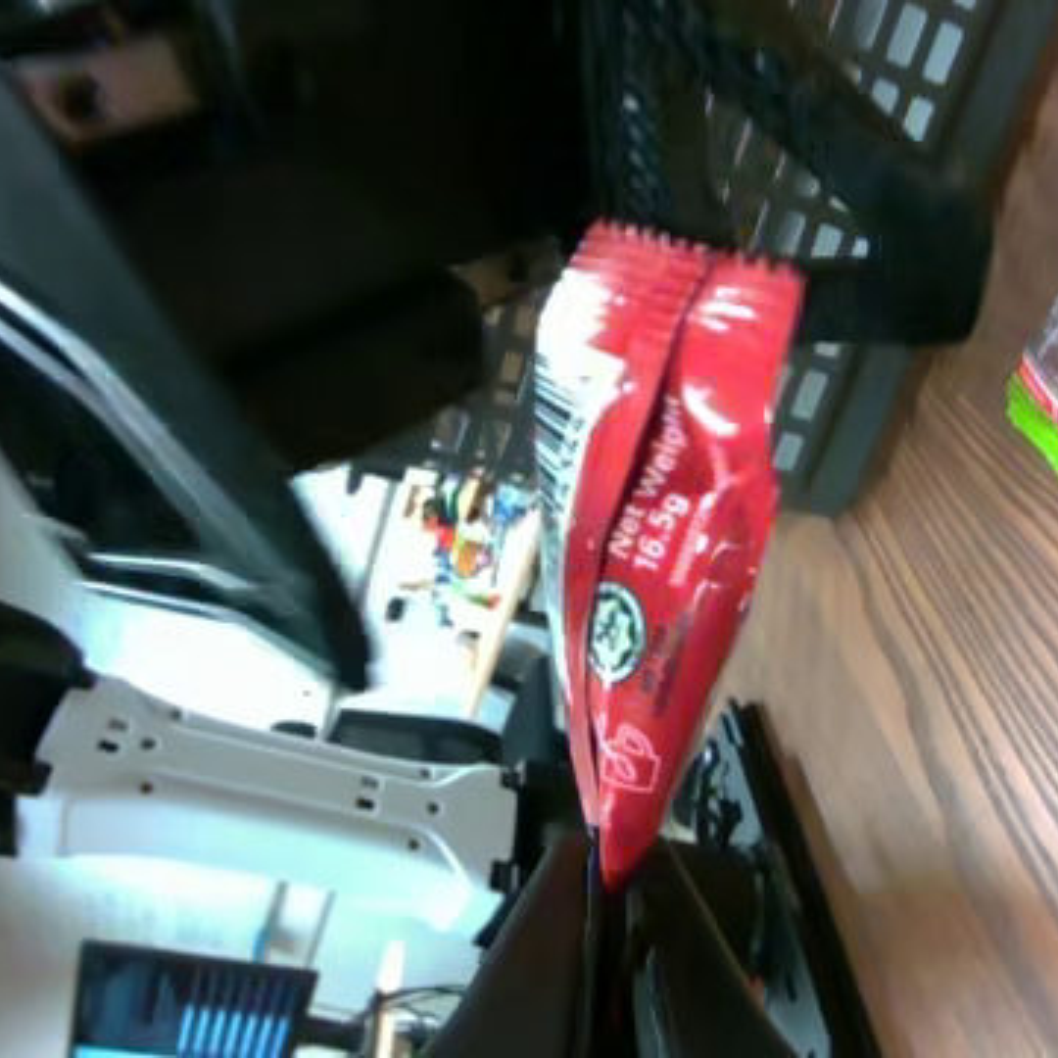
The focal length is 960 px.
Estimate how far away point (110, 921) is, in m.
2.833
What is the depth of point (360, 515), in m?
2.669
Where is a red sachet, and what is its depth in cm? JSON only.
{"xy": [665, 327], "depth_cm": 7.2}
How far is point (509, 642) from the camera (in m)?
2.834
